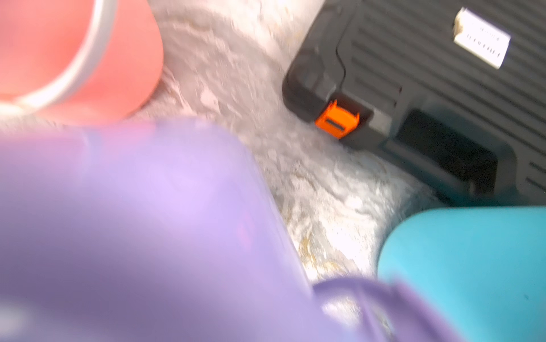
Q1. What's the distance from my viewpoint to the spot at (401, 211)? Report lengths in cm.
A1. 26.0

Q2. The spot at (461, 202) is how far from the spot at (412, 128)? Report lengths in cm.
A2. 10.2

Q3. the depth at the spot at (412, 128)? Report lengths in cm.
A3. 22.1

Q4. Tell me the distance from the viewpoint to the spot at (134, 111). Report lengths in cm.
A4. 24.6

